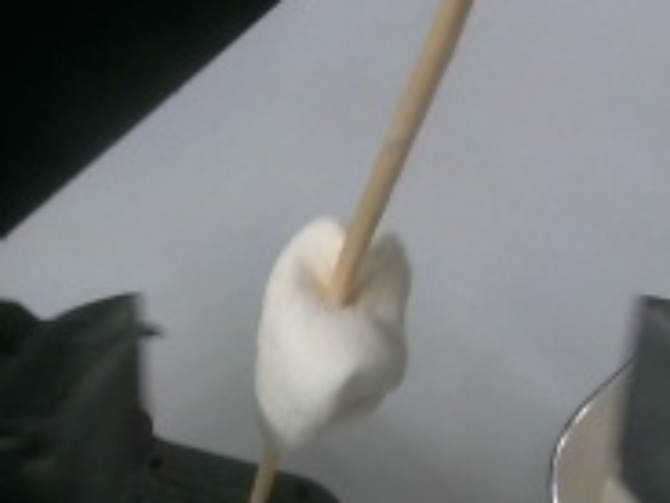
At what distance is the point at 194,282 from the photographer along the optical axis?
0.333 meters

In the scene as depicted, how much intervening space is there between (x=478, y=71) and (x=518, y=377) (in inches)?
5.93

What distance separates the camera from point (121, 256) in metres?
0.372

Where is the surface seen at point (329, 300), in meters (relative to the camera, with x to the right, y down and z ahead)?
(-0.001, 0.006, 0.094)

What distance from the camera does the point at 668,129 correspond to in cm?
26.6

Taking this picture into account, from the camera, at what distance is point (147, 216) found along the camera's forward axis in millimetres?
384

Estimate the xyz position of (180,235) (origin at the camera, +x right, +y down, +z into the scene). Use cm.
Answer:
(-7.1, -0.7, 36.0)

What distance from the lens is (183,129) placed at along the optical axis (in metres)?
0.421

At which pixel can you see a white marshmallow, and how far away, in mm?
(333, 337), 91 mm

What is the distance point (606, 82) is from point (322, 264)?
23.0 cm

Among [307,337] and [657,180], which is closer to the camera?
[307,337]

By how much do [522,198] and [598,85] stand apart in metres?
0.055

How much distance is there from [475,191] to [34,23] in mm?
469

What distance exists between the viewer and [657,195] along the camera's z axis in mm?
251

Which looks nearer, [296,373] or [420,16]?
[296,373]

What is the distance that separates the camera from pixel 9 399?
0.076 metres

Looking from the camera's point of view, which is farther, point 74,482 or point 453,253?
point 453,253

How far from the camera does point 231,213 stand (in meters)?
0.352
